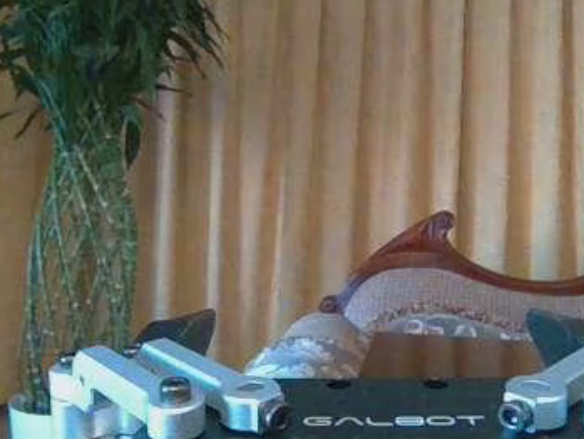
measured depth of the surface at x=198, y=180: 249.1 centimetres.
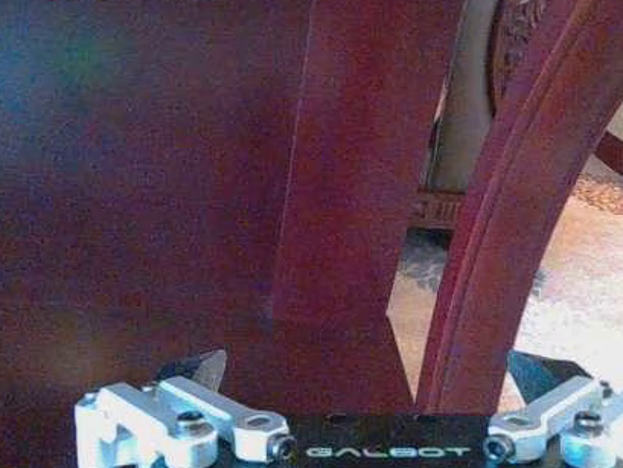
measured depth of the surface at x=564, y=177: 38.9 centimetres.
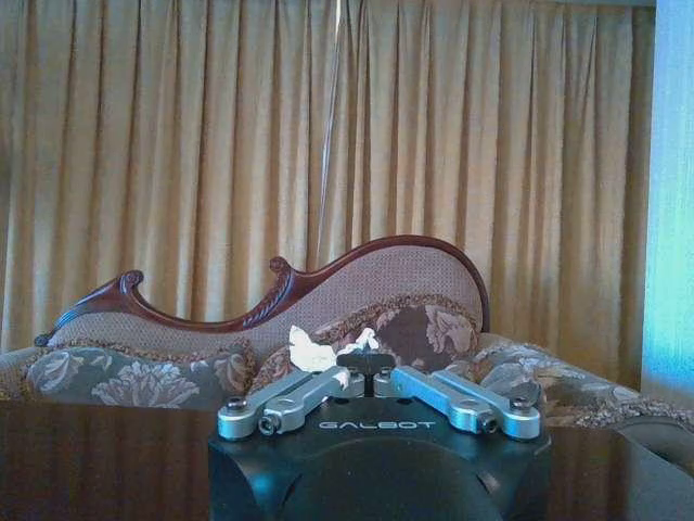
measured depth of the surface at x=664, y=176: 167.6 centimetres.
